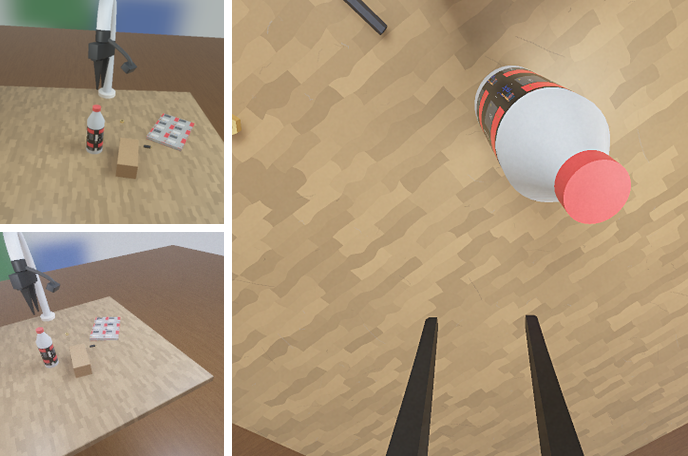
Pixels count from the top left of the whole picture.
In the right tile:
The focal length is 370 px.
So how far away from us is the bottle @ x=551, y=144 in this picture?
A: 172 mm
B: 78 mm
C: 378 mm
A
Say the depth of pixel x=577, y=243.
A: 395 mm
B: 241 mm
A
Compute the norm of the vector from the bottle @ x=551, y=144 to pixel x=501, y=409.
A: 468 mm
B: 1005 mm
A
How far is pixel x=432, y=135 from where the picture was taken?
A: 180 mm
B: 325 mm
B
